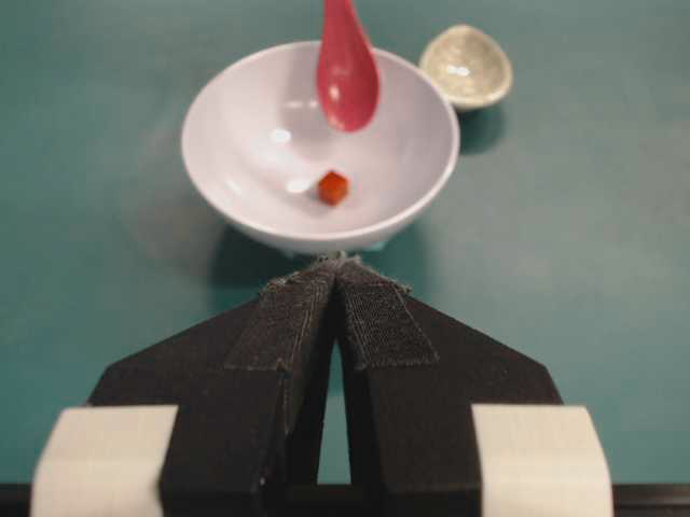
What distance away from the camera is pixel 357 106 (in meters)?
0.266

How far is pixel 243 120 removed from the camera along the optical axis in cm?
25.3

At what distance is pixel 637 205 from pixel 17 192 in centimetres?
24.3

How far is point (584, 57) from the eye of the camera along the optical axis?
0.320 metres

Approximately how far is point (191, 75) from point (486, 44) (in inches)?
5.20

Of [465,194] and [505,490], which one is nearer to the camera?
[505,490]

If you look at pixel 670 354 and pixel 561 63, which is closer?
pixel 670 354

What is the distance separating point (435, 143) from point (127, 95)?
5.81 inches

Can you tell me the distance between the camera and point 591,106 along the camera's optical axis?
30.0 centimetres

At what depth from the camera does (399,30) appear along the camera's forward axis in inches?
13.07

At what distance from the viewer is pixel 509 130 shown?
291 mm

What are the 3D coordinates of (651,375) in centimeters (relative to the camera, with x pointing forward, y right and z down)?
(22.3, 10.4, 4.0)

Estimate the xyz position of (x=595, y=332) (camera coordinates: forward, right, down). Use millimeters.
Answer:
(233, 89, 27)

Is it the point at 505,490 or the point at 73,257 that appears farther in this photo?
the point at 73,257

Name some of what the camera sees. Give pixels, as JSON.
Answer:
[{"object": "bowl", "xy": [236, 205]}]

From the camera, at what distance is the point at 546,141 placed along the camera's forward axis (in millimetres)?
287

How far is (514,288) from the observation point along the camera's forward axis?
0.799ft

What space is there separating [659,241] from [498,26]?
0.457ft
